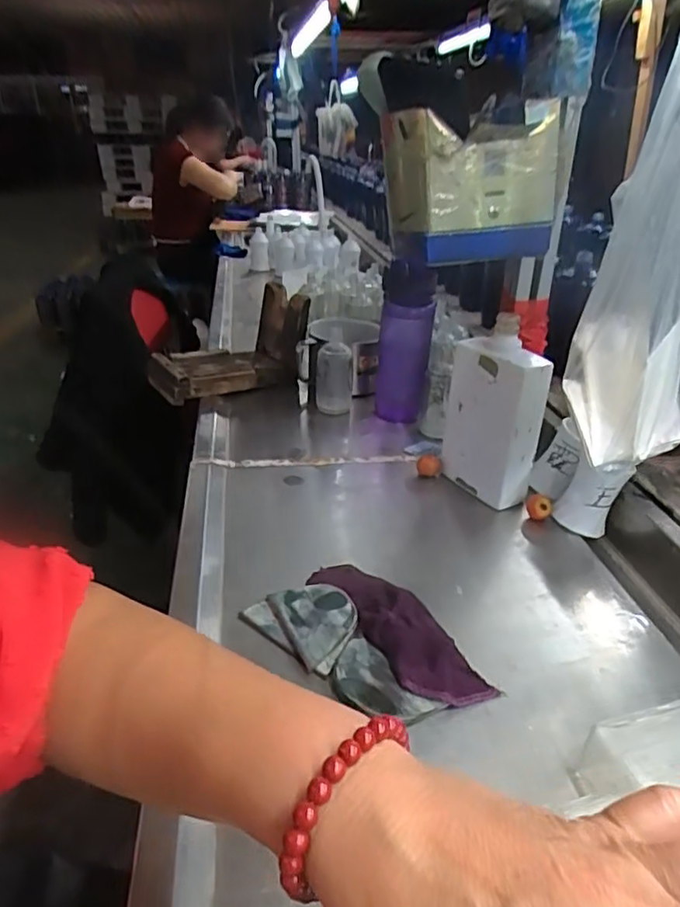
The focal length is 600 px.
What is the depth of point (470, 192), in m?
0.56
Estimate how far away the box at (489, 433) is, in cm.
67.8
